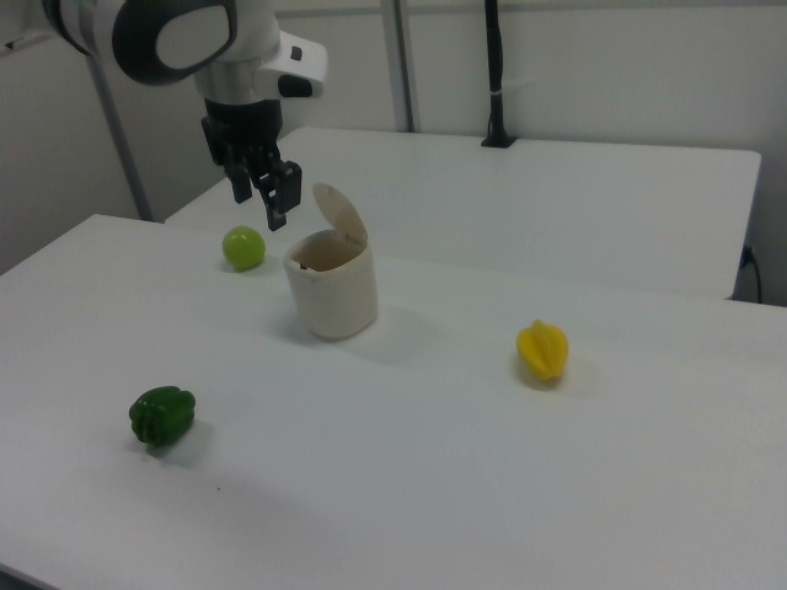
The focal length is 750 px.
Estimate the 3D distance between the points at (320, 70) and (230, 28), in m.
0.11
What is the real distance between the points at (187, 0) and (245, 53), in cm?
9.4
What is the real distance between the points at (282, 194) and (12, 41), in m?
0.28
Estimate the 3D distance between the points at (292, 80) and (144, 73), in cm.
14.9
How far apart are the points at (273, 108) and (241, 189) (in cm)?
15.7
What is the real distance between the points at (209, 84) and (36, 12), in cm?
15.3
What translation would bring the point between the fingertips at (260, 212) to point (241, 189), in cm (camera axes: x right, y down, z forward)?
-2.2, -2.6, 0.3
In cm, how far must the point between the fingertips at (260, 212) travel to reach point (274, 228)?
3.9
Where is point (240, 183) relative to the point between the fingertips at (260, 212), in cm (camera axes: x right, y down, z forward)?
-2.2, -3.3, -0.4
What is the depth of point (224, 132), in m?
0.75
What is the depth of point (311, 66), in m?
0.71
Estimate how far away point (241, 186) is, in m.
0.88
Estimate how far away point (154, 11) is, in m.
0.57
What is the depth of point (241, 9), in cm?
64.4
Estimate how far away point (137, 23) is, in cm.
57.5
